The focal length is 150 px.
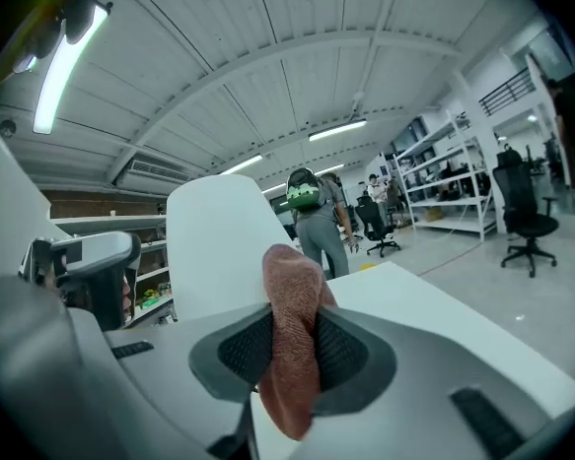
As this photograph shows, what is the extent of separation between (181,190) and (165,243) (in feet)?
10.809

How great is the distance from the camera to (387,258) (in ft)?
7.473

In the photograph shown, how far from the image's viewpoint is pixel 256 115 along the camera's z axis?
2127 mm

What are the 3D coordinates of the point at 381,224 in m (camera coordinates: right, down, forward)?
(1.662, -0.109, 2.371)

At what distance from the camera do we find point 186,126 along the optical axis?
5.901 ft

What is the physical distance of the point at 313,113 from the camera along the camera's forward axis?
2409mm

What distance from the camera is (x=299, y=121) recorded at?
2.573 meters

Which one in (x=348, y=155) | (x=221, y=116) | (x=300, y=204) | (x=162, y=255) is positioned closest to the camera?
(x=300, y=204)

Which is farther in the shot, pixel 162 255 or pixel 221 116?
pixel 162 255

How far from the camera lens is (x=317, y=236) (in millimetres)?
1433

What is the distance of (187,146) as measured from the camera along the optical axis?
2232 millimetres

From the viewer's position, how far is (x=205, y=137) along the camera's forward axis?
2223 mm

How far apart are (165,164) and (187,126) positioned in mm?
970

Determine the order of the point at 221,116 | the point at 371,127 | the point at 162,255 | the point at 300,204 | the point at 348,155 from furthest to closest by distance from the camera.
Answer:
the point at 348,155 → the point at 371,127 → the point at 162,255 → the point at 221,116 → the point at 300,204

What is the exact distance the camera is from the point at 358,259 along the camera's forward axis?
2764mm

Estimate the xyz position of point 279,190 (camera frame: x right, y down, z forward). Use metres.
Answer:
(-0.273, -1.344, 4.978)

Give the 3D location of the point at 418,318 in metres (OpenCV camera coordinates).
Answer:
(0.305, 0.209, 0.245)

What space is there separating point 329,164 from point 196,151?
3.892 meters

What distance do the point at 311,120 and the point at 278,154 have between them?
1314 mm

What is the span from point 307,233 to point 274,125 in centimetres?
233.7

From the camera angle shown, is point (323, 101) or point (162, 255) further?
point (162, 255)

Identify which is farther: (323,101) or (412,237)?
(412,237)

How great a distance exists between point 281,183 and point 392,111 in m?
3.781
